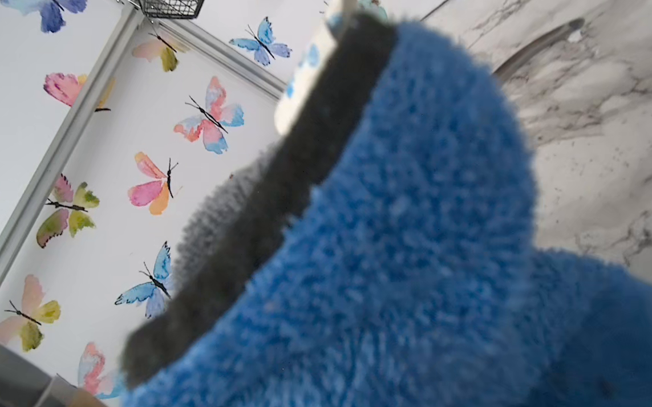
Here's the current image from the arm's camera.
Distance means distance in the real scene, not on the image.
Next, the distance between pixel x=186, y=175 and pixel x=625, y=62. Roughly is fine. Roughly 706 millimetres in a straight line.
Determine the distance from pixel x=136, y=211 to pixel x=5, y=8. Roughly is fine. Roughly 407 millimetres in a straight line.
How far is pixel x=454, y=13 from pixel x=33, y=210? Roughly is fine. Estimated: 694 millimetres.
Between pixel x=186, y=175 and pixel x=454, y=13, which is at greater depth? Pixel x=186, y=175, I'd say.
